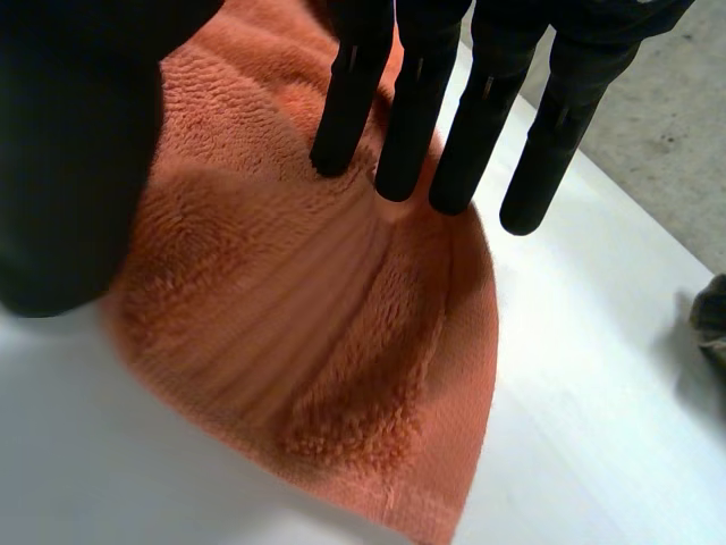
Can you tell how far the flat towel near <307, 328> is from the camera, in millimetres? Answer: In this image, the depth of the flat towel near <307, 328> is roughly 121 millimetres.
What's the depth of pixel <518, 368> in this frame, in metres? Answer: Pixel <518, 368> appears at a camera distance of 0.165 metres.
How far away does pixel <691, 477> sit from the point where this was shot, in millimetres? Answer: The estimated depth of pixel <691, 477> from the camera is 177 millimetres.
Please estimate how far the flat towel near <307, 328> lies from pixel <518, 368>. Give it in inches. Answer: The estimated distance from pixel <518, 368> to the flat towel near <307, 328> is 3.5 inches.
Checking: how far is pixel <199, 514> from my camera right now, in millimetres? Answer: The z-distance from the camera to pixel <199, 514> is 87 millimetres.
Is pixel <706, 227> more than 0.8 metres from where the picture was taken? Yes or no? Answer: No
